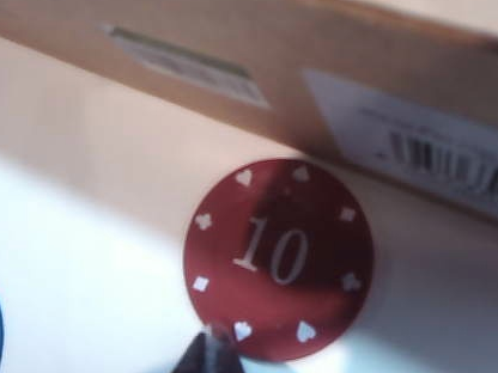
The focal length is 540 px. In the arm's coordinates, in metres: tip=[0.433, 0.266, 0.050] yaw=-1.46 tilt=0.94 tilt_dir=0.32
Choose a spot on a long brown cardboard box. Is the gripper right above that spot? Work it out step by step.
Long brown cardboard box: pixel (234, 30)
Going straight down, the gripper lands at: (236, 334)
Error right in the picture: about 0.017 m
Error up in the picture: about 0.035 m
Picture right, in the arm's axes = (cos(yaw), sin(yaw)) = (cos(-1.46), sin(-1.46)) = (0.111, -0.994)
Picture up, in the arm's axes = (-sin(yaw), cos(yaw)) = (0.994, 0.111)
Move = error right * picture right + error up * picture up = 0.017 * (0.111, -0.994) + 0.035 * (0.994, 0.111) = (0.037, -0.013) m
Goal = tip + move = (0.433, 0.266) + (0.037, -0.013) = (0.470, 0.253) m
Distance to move = sqrt(0.037^2 + (-0.013)^2) = 0.039 m
Lined up (within 0.02 m)? 0.039 >= 0.02, so no
